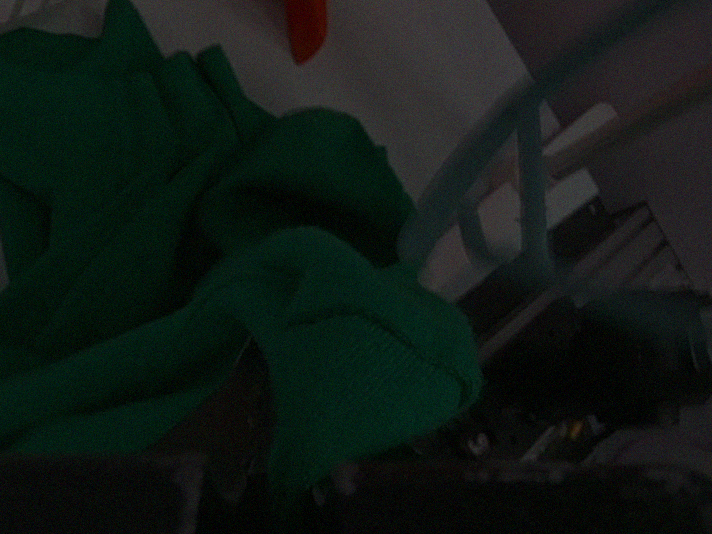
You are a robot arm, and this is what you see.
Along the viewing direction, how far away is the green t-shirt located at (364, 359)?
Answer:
approximately 9.8 centimetres
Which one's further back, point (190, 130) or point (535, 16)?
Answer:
point (535, 16)
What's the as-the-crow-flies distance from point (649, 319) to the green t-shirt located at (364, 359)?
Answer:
approximately 38.5 centimetres
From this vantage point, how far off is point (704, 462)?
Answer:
approximately 66.6 centimetres
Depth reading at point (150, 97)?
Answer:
approximately 41.4 centimetres
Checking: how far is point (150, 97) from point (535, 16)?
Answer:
approximately 48.5 centimetres
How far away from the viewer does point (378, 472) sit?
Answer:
approximately 3.5 centimetres
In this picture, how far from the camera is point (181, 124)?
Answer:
approximately 42.4 centimetres
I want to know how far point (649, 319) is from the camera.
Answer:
approximately 43.8 centimetres
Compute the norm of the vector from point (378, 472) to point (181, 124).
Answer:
approximately 41.7 centimetres
